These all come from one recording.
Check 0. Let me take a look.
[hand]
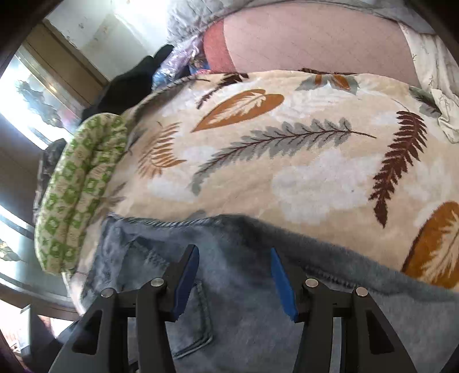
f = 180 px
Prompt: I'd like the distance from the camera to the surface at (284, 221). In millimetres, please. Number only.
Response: 176

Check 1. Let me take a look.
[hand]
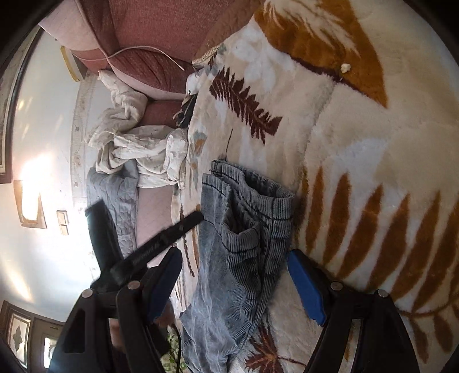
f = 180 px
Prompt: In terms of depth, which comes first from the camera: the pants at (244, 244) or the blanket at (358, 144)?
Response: blanket

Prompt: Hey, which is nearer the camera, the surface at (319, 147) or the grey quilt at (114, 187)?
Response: surface at (319, 147)

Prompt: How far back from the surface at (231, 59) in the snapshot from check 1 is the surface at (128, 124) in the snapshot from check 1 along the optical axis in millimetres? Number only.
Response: 334

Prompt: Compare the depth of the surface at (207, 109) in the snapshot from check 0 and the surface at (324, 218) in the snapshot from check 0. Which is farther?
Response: surface at (207, 109) in the snapshot from check 0

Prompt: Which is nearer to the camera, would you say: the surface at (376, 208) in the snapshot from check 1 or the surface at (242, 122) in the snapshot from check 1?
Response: surface at (376, 208) in the snapshot from check 1

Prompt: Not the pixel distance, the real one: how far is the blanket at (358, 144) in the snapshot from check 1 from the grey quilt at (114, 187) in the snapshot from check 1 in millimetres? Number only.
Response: 685

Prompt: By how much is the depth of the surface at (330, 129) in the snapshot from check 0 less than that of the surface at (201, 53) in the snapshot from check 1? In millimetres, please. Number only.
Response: 123

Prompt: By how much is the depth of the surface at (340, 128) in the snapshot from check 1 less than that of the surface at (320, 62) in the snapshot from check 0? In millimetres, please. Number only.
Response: 162

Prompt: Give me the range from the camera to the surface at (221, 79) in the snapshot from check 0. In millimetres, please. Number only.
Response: 353

